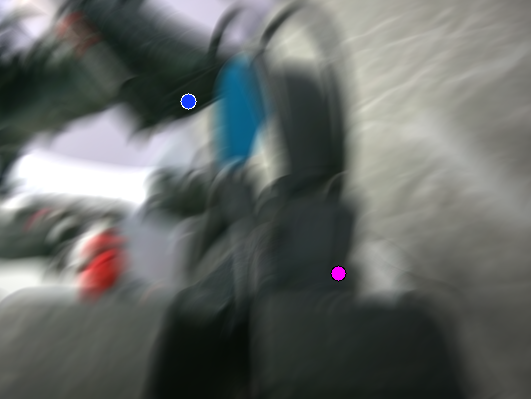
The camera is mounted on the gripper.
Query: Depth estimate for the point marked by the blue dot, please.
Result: 26.1 cm
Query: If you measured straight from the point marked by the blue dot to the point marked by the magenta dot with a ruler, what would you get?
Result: 18.4 cm
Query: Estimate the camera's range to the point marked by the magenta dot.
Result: 15.3 cm
